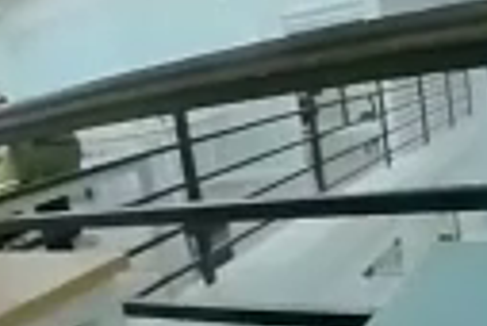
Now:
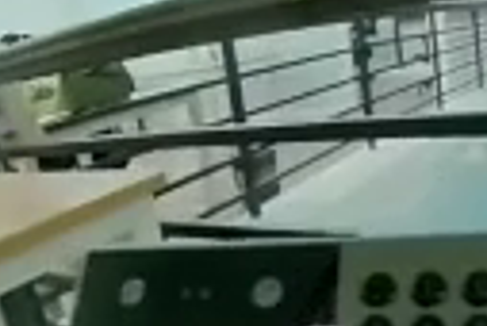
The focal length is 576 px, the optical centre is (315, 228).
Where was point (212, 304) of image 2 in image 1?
moved
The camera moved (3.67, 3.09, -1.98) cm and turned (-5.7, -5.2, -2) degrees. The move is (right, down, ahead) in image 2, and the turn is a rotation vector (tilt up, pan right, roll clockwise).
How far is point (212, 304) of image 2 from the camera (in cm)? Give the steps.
In image 1: it moved, so can't triangulate
Depth by eye: about 16.3 cm
